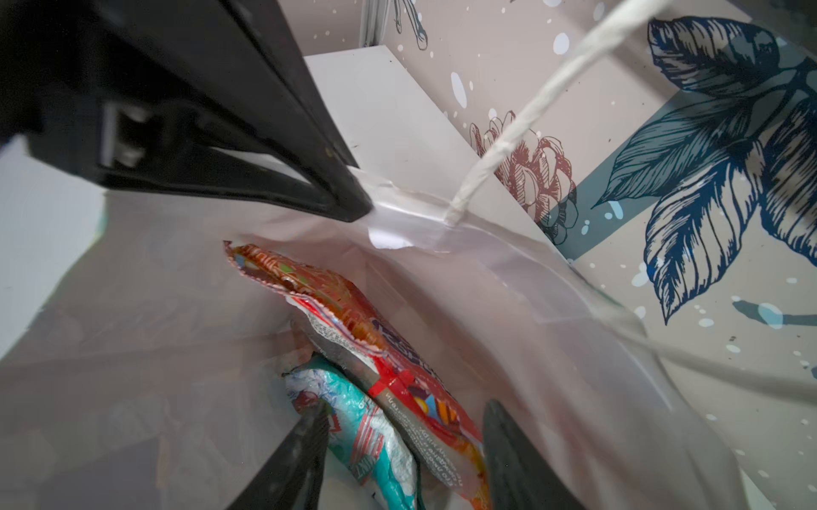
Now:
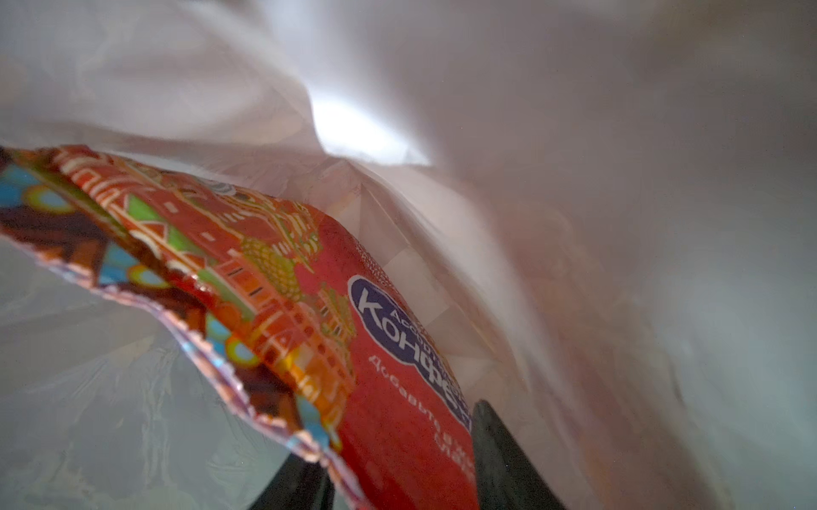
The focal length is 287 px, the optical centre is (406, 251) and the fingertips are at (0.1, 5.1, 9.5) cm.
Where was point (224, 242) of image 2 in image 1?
[318, 281]
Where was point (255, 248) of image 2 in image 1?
[330, 285]
